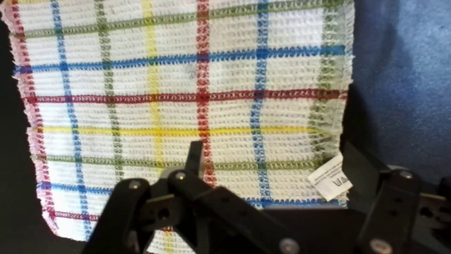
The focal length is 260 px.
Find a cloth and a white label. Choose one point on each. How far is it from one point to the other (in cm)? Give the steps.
Cloth: at (229, 116), depth: about 19.5 cm
White label: at (331, 178), depth: about 17.9 cm
Gap in the image plane: about 8.3 cm
Depth gap = 19.5 - 17.9 = 1.6 cm
Distance = sqrt(gap in the image plane^2 + depth gap^2) = sqrt(8.3^2 + 1.6^2) = 8.5 cm
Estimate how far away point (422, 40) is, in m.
0.156
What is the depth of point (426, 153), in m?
0.167
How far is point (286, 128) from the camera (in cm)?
18.2
